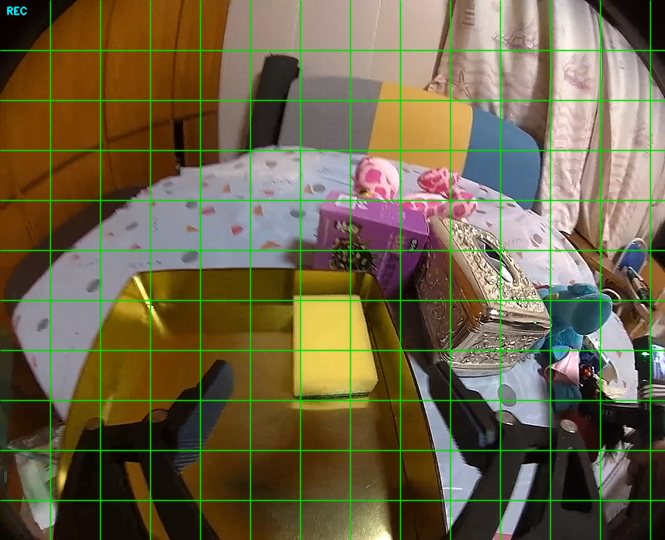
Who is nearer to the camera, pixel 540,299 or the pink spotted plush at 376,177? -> pixel 540,299
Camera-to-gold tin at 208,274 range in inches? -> 9.6
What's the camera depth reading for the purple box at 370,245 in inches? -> 10.5
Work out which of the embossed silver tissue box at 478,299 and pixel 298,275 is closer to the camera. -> embossed silver tissue box at 478,299
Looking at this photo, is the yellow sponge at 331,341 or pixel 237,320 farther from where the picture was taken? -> pixel 237,320
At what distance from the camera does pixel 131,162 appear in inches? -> 26.3
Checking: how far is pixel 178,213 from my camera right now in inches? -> 16.8
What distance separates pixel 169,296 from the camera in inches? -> 10.0
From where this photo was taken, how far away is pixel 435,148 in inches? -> 31.2
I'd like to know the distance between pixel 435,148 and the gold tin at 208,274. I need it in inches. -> 36.0
